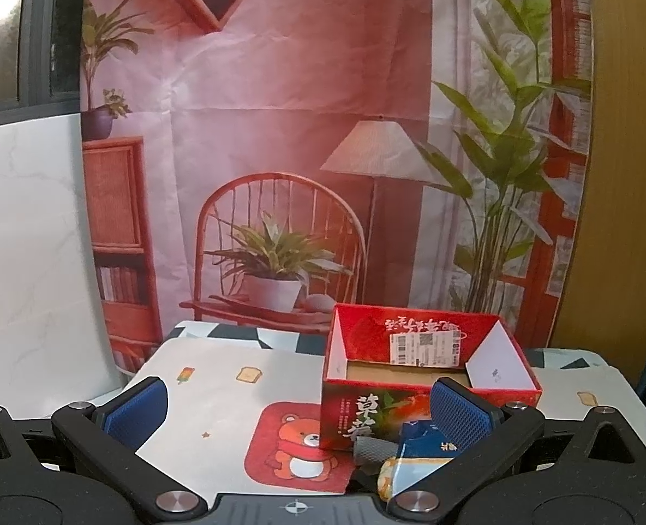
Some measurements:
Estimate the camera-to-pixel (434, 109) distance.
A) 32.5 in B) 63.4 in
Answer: A
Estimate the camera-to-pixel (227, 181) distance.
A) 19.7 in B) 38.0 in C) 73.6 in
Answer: B
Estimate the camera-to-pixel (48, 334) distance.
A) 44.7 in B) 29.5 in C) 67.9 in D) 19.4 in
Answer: A
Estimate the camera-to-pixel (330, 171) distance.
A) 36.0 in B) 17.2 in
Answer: A
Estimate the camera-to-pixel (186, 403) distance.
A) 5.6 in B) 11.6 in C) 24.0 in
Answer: C
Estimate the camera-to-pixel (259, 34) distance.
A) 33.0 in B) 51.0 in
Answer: A
